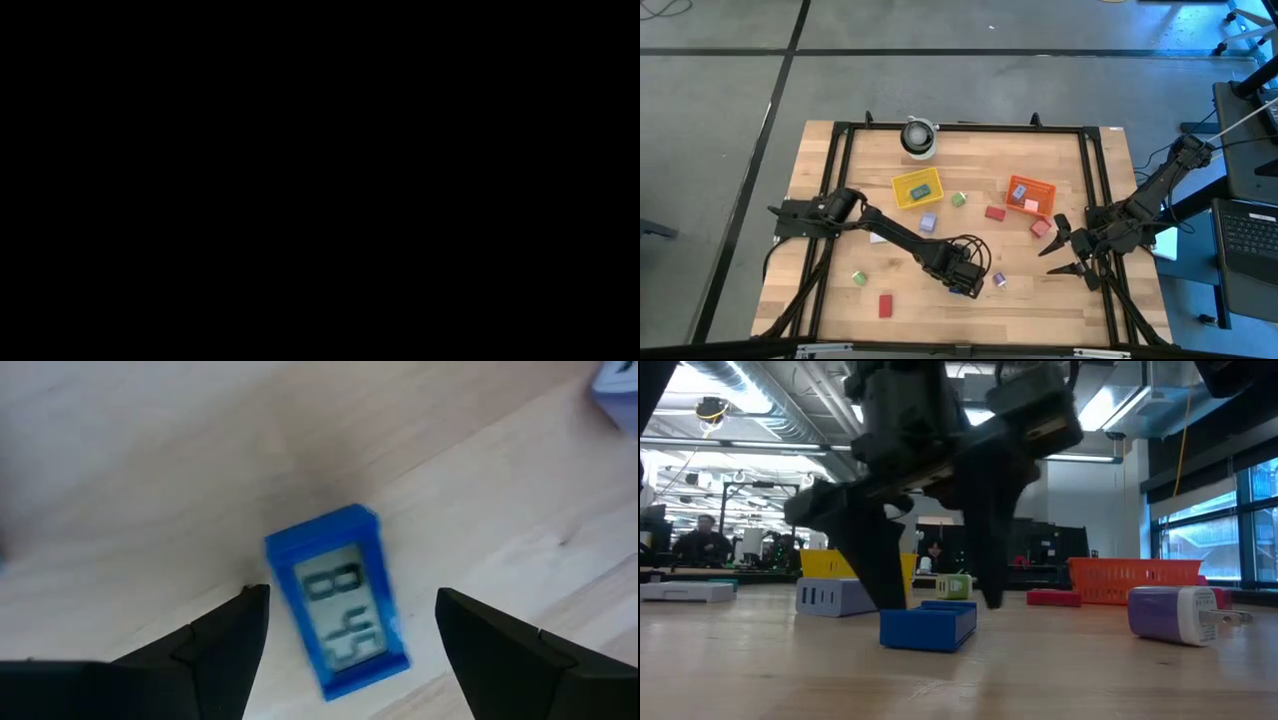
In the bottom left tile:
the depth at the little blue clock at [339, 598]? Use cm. Its depth is about 10.9 cm.
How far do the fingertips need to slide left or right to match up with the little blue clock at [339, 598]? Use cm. 0.4 cm left or so.
